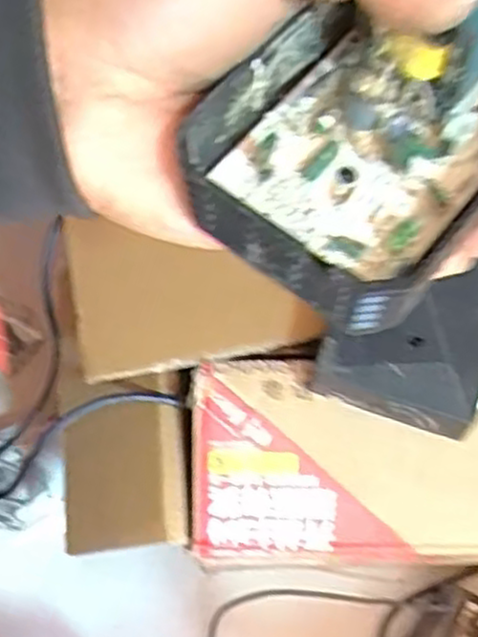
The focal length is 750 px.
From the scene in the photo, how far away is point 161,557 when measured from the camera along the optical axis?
69.5cm

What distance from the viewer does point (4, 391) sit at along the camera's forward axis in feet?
2.522

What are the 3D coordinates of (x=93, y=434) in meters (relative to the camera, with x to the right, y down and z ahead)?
(-0.097, 0.078, 0.493)

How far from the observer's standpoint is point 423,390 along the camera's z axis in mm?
406

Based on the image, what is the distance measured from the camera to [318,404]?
0.447m

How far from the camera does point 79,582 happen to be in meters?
0.691

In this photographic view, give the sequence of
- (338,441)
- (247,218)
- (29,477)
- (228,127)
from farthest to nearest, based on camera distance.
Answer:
(29,477) → (338,441) → (228,127) → (247,218)

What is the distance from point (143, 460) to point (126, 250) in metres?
0.139

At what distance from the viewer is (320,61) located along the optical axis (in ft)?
0.842

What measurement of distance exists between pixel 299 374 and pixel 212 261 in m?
0.099

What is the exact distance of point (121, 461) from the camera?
0.483m

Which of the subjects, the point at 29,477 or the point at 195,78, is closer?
the point at 195,78

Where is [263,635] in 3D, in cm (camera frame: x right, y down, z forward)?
(2.3, 29.5, 66.5)

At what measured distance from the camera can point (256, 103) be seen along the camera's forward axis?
0.809ft

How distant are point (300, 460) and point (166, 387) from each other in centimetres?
10.0

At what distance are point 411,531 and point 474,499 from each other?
1.68 inches

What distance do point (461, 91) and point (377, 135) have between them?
0.029 meters

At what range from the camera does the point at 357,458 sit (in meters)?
0.442

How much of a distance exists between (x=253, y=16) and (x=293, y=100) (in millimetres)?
30

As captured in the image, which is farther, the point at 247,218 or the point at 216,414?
the point at 216,414

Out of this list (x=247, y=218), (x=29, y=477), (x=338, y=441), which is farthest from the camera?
(x=29, y=477)

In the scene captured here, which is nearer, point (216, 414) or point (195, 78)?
point (195, 78)

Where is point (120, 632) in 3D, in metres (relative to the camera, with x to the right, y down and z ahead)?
(-0.112, 0.297, 0.677)
